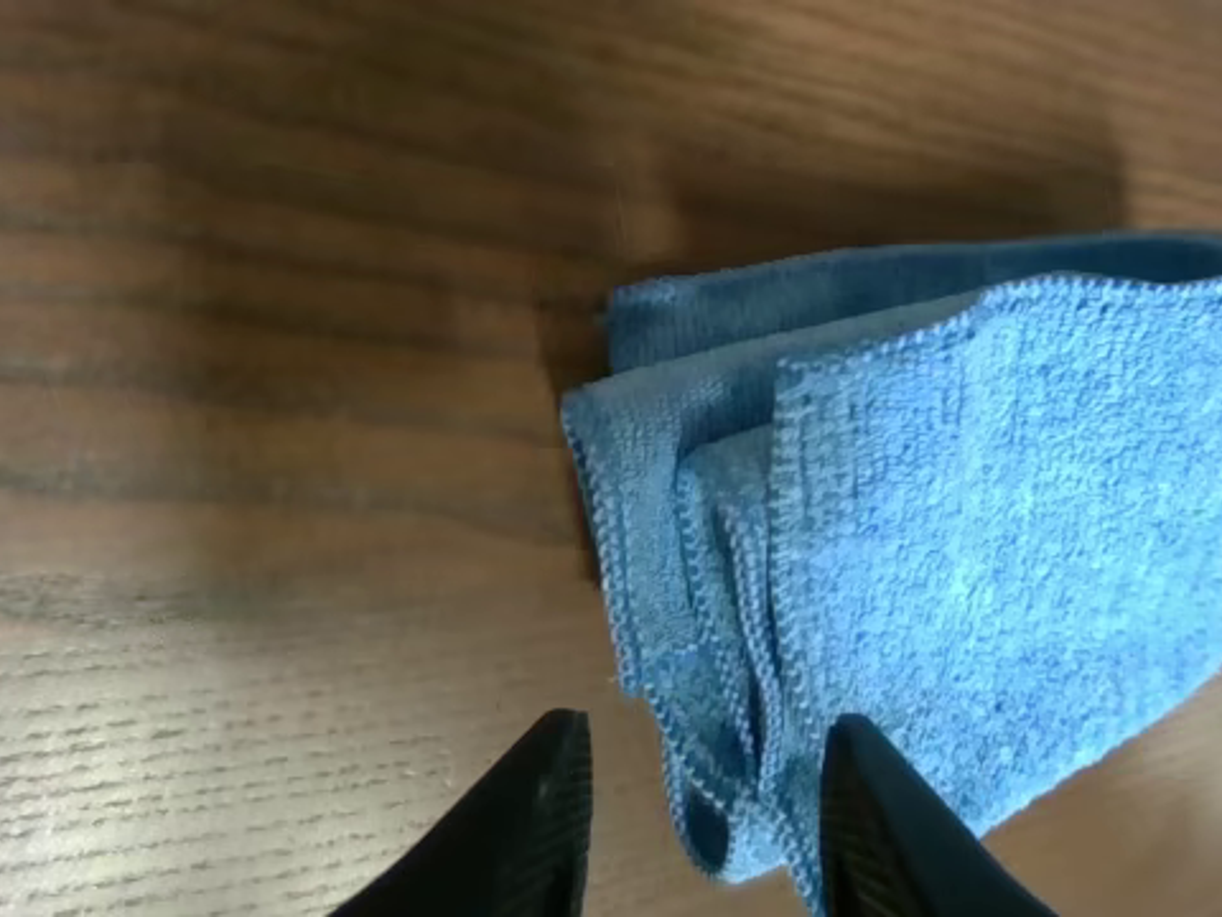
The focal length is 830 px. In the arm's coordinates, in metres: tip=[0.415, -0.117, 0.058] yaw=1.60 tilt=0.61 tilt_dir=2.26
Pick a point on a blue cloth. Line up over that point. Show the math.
Blue cloth: at (925, 444)
Spot straight below the gripper: (521, 608)
Error right in the image: about 0.052 m
Error up in the image: about 0.032 m
Image right, in the arm's axes = (cos(yaw), sin(yaw)) = (cos(1.60), sin(1.60)) = (-0.029, 1.000)
Image up, in the arm's axes = (-sin(yaw), cos(yaw)) = (-1.000, -0.029)
Move = error right * image right + error up * image up = 0.052 * (-0.029, 1.000) + 0.032 * (-1.000, -0.029) = (-0.034, 0.051) m
Goal = tip + move = (0.415, -0.117) + (-0.034, 0.051) = (0.381, -0.066) m
Length of the move = sqrt((-0.034)^2 + 0.051^2) = 0.061 m
Already lined up (within 0.02 m)? 0.061 >= 0.02, so no
